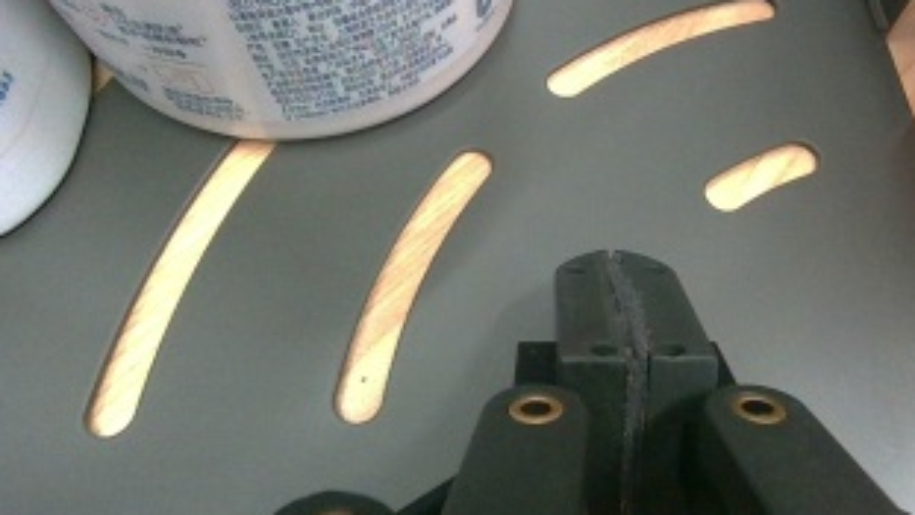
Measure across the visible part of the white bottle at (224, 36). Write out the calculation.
Actual span ≈ 7.1 cm
Endpoints: (80, 36), (492, 36)
Span in the image = 492 - 80 = 412 px
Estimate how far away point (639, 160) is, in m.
0.126
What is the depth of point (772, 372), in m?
0.109
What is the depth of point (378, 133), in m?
0.127
